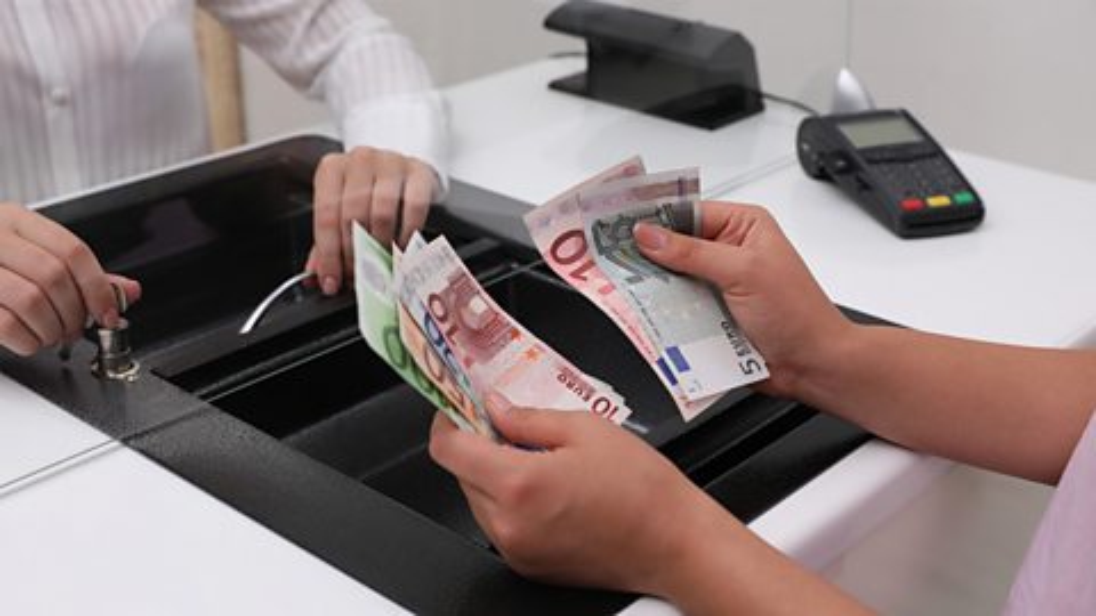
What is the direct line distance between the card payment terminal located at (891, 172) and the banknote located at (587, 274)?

About 36.2 cm.

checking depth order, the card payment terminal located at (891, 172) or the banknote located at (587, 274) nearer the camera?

The banknote.

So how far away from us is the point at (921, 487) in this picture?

About 106.7 cm.

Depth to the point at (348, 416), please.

About 114.3 cm.

